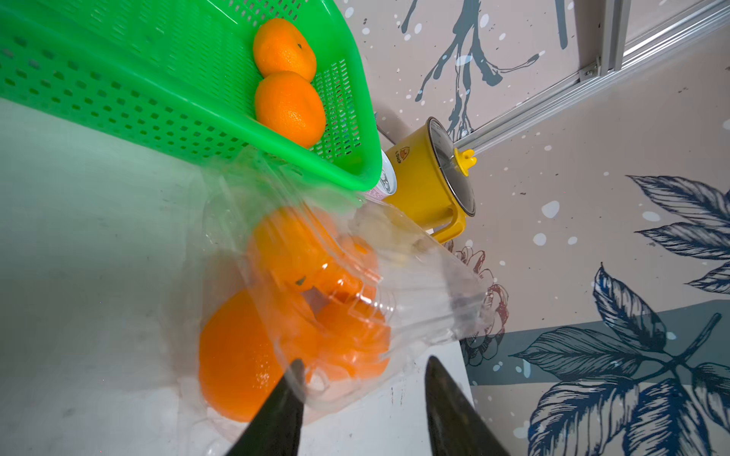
How much should the end effector move right or left, up or down, and forward or back to get to the green basket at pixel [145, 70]? Round it. Write numbers in words.
Answer:
Left ten centimetres, up nine centimetres, forward seven centimetres
Distance between end-effector fingertips and the lid at pixel [442, 143]? Round it. Write numbers in words.
Answer:
Thirty-eight centimetres
Estimate how far the yellow pot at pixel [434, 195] sits to the left or right of the gripper tips. Round it. Write numbers in words.
Answer:
Right eleven centimetres
